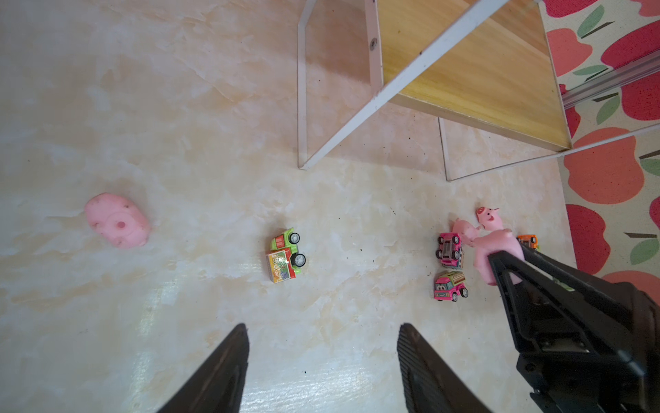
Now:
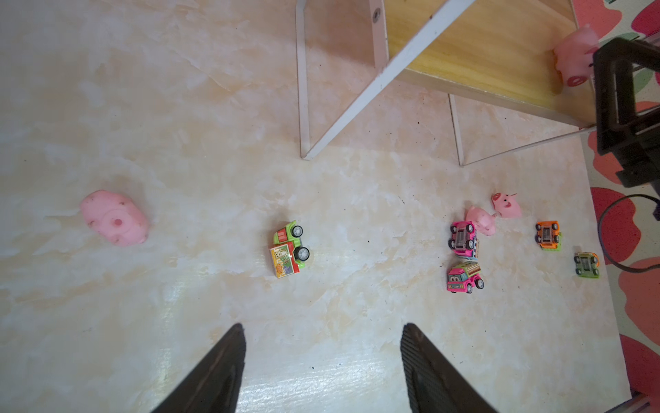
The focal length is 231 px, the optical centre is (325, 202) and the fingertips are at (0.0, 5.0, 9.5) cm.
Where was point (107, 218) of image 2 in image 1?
[111, 221]
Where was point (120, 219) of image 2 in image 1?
[123, 221]
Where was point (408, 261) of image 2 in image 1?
[398, 269]
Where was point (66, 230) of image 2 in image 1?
[68, 231]
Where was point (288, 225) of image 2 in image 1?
[286, 232]
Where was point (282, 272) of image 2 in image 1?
[279, 278]
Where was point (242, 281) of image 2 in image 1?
[239, 286]
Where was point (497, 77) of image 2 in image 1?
[480, 103]
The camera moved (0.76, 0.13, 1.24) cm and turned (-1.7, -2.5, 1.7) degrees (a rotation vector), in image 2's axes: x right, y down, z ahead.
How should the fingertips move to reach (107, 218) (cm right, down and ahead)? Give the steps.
Same point in image 1: (111, 221)
Lens distortion: small
Corrected for the turn = (111, 221) rotated by (1.7, 2.5, -1.7) degrees = (130, 219)
Parallax in x = 130 − 107 = 23 px
Pixels from centre = 130 − 325 = -195 px
Depth = (focal length × move right − pixels from centre × move ahead) ÷ parallax = (231 × 0.76 − (-195) × 1.24) ÷ 23 = (175.56 − (-241.8)) ÷ 23 = 417.36 ÷ 23 = 18.1 cm
Right of the camera = (x − centre x) × depth ÷ focal length = (107 − 325) × 18.1 ÷ 231 = -17.1 cm
Down from the camera = (y − centre y) × depth ÷ focal length = (218 − 202) × 18.1 ÷ 231 = 1.3 cm
From the fingertips = (right, down, depth) − fingertips = (-17.1, 1.3, 18.1) − (0.0, 5.0, 9.5) = (-17.1, -3.7, 8.6) cm
Is that point where the fingertips would close? no
